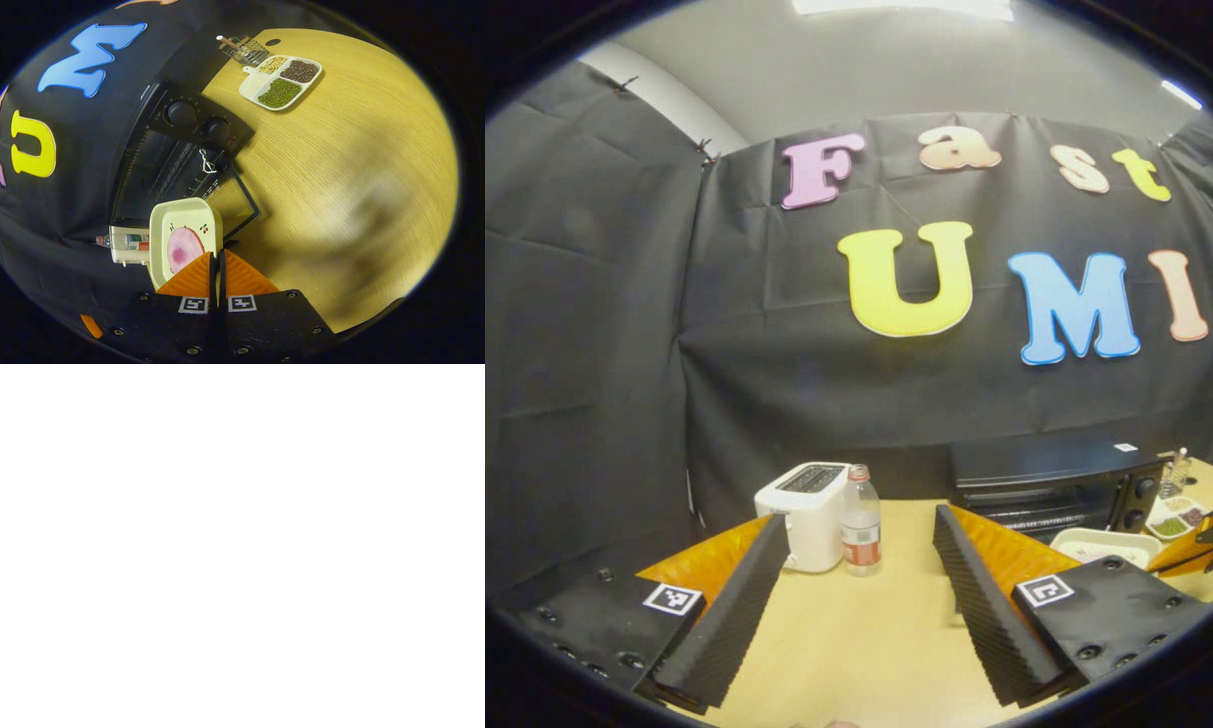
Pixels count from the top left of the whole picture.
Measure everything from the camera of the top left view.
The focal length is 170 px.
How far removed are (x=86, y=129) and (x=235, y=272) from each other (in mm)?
554

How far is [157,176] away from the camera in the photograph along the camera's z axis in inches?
13.91

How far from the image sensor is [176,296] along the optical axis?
5.8 centimetres

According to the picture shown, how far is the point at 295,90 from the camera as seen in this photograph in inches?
8.45

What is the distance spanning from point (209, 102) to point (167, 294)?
0.23m

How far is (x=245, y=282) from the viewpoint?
0.284ft

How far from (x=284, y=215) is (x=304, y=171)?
70 millimetres

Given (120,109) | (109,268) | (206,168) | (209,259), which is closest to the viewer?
(209,259)

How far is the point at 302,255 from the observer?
0.586 feet

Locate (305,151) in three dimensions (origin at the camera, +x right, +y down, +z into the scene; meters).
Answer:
(0.088, -0.047, 0.209)

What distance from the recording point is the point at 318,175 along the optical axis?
19.2 centimetres

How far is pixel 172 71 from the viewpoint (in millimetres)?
319

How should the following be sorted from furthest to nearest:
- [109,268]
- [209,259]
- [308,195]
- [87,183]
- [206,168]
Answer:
[109,268] > [87,183] > [206,168] > [308,195] > [209,259]

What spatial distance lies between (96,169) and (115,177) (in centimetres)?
37.1

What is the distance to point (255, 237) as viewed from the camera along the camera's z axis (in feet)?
0.76

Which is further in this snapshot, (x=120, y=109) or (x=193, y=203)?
(x=120, y=109)

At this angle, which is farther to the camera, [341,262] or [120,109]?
[120,109]

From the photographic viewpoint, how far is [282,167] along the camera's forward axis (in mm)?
229

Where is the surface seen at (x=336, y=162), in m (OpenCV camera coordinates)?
(0.120, -0.028, 0.178)

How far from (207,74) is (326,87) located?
0.36 metres

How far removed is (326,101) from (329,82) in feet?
0.15

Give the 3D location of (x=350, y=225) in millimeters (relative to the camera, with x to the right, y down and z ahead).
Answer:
(128, 54, 151)

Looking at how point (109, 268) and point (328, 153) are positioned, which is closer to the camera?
point (328, 153)
